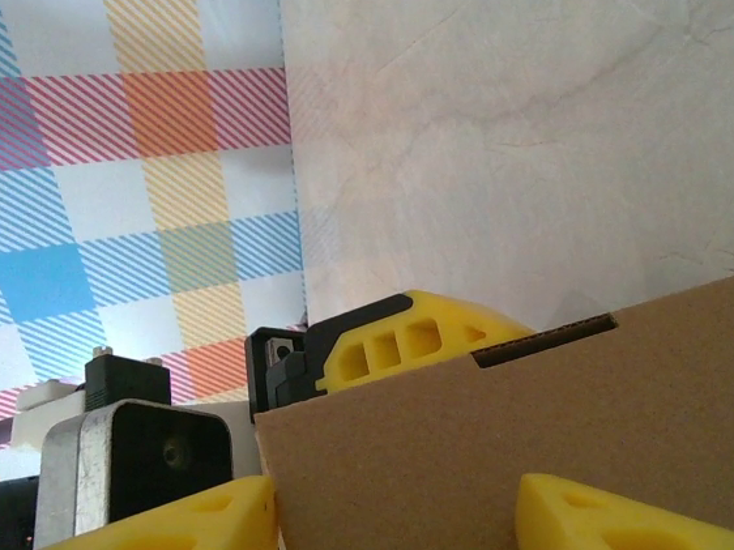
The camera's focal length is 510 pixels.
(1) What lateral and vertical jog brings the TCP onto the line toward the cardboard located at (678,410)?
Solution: right by 6.0 centimetres / up by 0.5 centimetres
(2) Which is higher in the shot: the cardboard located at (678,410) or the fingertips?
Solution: the cardboard located at (678,410)
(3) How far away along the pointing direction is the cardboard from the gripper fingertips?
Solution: 2.0 centimetres
